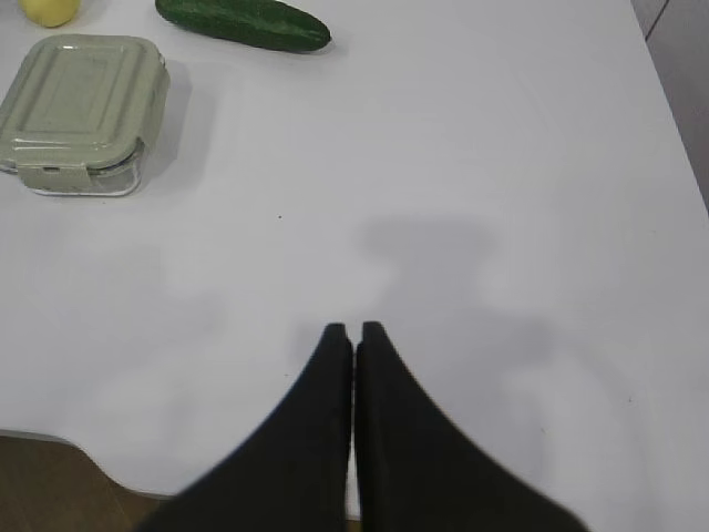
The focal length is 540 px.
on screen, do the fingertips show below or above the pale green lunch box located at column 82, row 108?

Below.

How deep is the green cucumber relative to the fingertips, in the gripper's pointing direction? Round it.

About 43 centimetres.

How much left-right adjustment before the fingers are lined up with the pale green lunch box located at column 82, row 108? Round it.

Left by 19 centimetres.

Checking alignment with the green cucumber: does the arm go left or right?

Left.

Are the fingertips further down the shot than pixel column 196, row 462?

No.

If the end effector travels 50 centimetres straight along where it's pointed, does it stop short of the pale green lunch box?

No.

